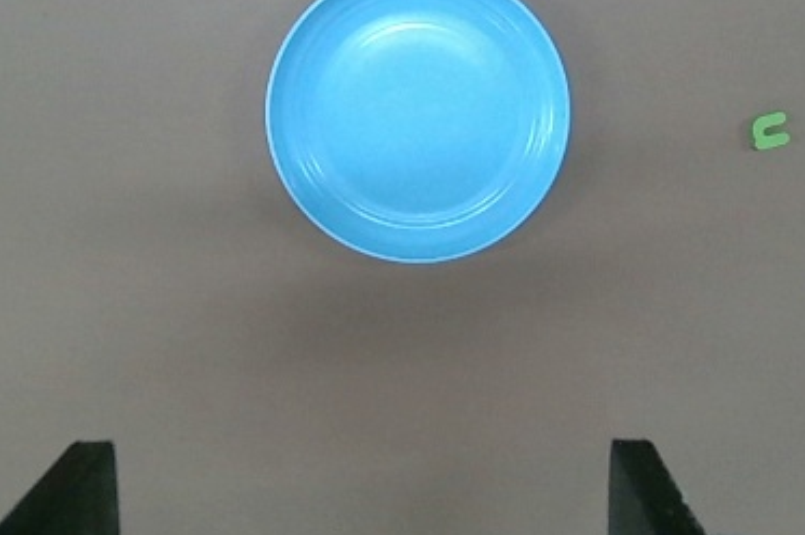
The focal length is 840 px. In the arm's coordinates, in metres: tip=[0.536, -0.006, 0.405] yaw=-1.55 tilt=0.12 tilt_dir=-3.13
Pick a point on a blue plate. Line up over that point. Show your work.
Blue plate: at (419, 95)
Going straight down, the gripper lands at: (403, 111)
Error right in the picture: about 0.011 m
Error up in the picture: about 0.010 m
Picture right, in the arm's axes = (cos(yaw), sin(yaw)) = (cos(-1.55), sin(-1.55)) = (0.021, -1.000)
Picture up, in the arm's axes = (-sin(yaw), cos(yaw)) = (1.000, 0.021)
Move = error right * picture right + error up * picture up = 0.011 * (0.021, -1.000) + 0.010 * (1.000, 0.021) = (0.010, -0.011) m
Target = tip + move = (0.536, -0.006) + (0.010, -0.011) = (0.546, -0.017) m
Length of the move = sqrt(0.010^2 + (-0.011)^2) = 0.015 m
Lined up already (within 0.02 m)? 0.015 < 0.02, so yes
